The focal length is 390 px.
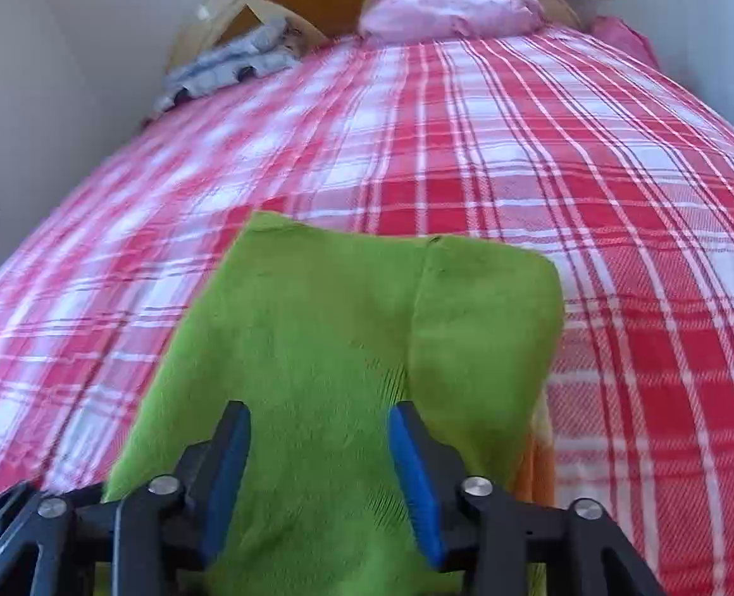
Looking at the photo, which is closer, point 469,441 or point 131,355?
point 469,441

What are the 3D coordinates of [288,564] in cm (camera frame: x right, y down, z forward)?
(-2.4, 9.1, 10.8)

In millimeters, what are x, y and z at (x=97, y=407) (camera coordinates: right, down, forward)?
(-209, 86, 243)

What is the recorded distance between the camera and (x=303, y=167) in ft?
1.440

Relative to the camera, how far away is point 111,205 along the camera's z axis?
1.969 ft

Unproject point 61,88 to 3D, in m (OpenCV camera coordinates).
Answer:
(-1.552, -1.137, 1.343)

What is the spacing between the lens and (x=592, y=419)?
162 millimetres

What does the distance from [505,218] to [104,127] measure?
2251mm

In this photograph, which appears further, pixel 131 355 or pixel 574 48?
pixel 574 48

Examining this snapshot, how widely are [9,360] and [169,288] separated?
0.277 m

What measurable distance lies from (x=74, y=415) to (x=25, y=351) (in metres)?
0.197

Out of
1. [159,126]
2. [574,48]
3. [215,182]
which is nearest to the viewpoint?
[215,182]

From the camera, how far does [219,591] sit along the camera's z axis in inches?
4.14

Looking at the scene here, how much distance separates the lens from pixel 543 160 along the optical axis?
33.0 centimetres

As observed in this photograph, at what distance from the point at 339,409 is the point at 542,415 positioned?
0.100 metres

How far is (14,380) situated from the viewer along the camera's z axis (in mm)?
298

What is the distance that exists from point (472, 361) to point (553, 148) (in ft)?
0.990

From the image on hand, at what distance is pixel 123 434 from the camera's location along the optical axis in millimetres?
217

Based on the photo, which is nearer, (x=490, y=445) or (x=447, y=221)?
(x=490, y=445)

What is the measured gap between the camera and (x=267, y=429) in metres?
0.146

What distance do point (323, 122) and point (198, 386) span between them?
1.630 ft

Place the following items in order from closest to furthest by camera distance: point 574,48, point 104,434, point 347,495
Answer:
point 347,495, point 104,434, point 574,48

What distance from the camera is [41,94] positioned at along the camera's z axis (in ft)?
4.018
